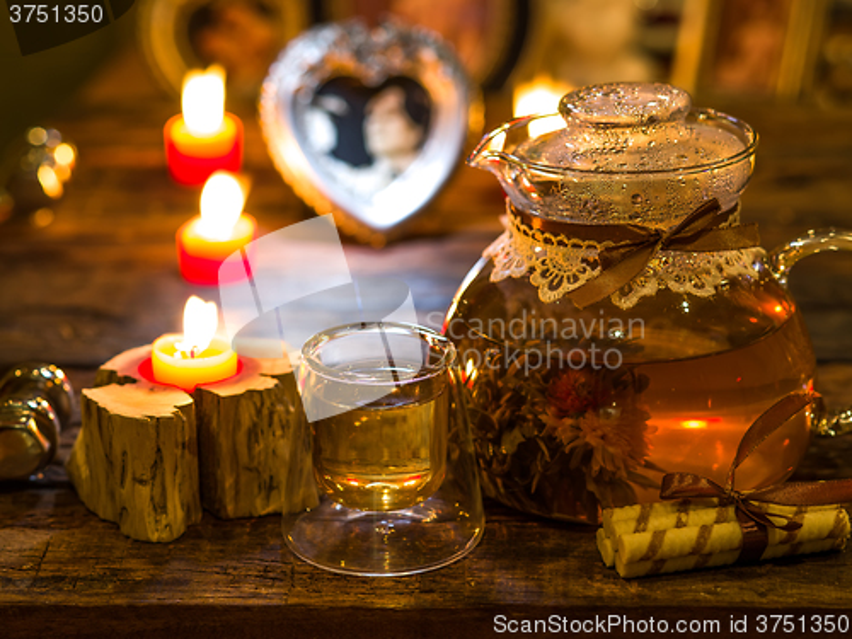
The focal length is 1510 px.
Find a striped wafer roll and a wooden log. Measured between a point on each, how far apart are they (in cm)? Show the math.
Striped wafer roll: pixel (719, 558), depth ≈ 47.1 cm
Wooden log: pixel (239, 437), depth ≈ 49.5 cm
Offset across the image ≈ 15.7 cm
Depth offset = 49.5 - 47.1 = 2.4 cm
Straight-line distance = √(offset across the image² + depth offset²) = √(15.7² + 2.4²) = 15.9 cm
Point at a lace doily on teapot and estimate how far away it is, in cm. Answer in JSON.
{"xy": [585, 266], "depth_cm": 47.5}
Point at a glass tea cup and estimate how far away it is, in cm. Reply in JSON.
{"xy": [385, 452], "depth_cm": 46.3}
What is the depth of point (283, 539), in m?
0.491
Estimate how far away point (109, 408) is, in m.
0.483
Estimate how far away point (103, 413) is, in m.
0.483
